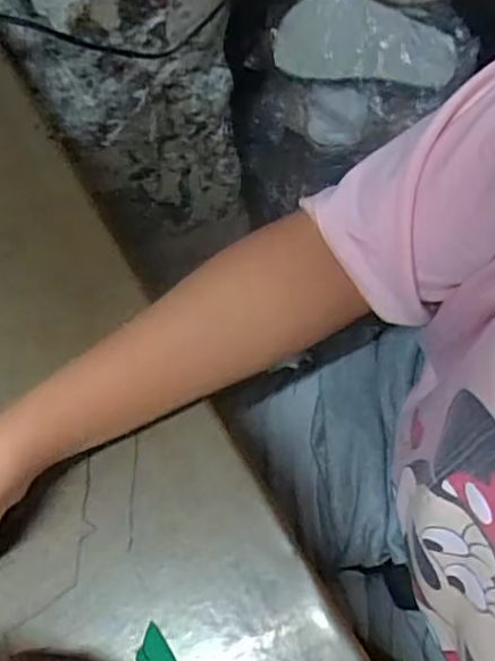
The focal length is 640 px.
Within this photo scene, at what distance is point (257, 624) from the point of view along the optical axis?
347mm

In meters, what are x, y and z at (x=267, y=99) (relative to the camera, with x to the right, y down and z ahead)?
(0.024, -0.274, 0.781)

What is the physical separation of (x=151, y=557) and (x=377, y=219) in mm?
223

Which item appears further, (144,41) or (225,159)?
(225,159)

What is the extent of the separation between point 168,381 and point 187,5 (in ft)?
1.323

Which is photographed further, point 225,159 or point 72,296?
point 225,159

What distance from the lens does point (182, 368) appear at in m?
0.344

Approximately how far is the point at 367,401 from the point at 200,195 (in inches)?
16.44

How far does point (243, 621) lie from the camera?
0.348m

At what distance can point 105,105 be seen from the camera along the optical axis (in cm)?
64.2

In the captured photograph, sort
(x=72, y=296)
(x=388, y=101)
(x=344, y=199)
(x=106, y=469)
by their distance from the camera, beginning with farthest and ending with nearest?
(x=388, y=101), (x=72, y=296), (x=106, y=469), (x=344, y=199)

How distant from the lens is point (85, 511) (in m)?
0.374

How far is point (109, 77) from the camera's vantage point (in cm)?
61.6

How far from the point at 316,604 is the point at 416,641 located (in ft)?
0.591

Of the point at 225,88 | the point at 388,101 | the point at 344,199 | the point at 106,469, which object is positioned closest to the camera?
the point at 344,199

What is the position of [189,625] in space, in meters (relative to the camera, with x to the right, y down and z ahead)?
(-0.033, 0.164, 0.347)

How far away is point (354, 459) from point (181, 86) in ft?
1.369

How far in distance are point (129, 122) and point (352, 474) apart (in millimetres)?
422

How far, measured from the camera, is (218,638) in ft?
1.130

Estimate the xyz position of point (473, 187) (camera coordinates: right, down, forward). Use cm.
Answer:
(10.0, -6.3, 28.8)

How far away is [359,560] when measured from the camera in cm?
55.8

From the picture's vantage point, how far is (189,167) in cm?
78.7

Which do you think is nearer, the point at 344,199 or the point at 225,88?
the point at 344,199
